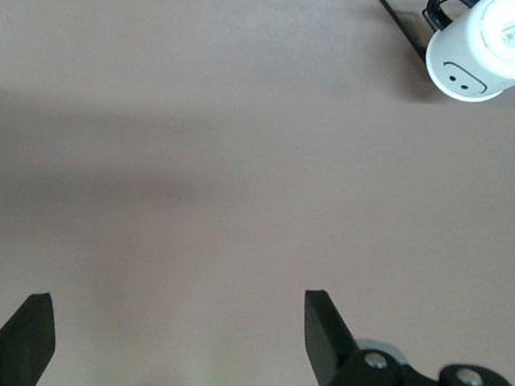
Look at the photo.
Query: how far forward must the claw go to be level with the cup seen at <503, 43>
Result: 23.3cm
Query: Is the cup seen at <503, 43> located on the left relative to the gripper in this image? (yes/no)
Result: no
